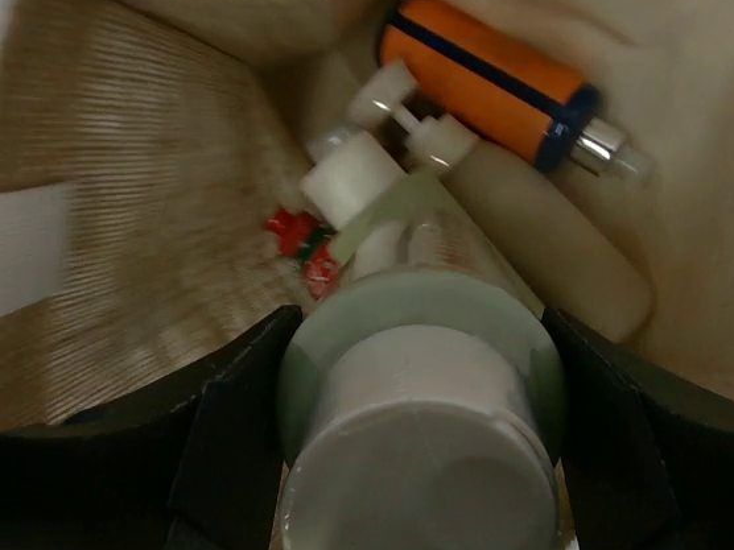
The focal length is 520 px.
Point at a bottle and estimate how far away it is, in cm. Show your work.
Pixel: (499, 86)
Endpoints: (390, 17), (647, 177)
Apparent size = sqrt((647 - 390)**2 + (177 - 17)**2) = 303 px
Physical size ~ 17.3 cm
Distance from the camera = focal length * physical size / apparent size = 520 * 17.3 / 303 = 29.7 cm
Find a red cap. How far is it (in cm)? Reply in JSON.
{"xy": [295, 228], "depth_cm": 28.5}
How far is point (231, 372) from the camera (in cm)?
9.5
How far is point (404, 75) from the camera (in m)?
0.29
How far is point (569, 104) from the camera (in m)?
0.28
